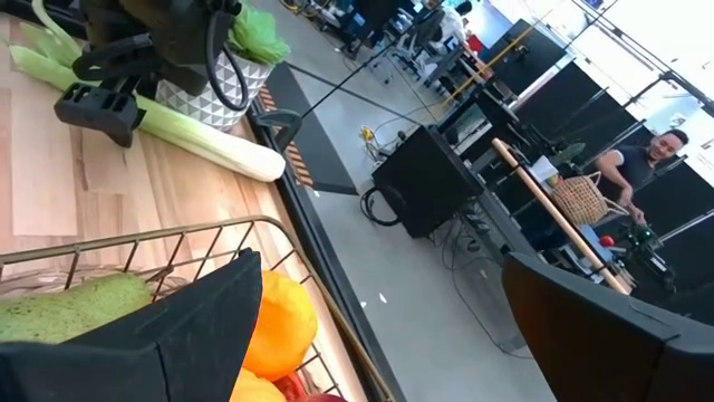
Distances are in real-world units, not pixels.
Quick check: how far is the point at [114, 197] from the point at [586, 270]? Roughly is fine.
259 cm
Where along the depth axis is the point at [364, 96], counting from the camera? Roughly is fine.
393 cm
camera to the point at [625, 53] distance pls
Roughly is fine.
323 cm
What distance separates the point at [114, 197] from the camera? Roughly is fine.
36 cm
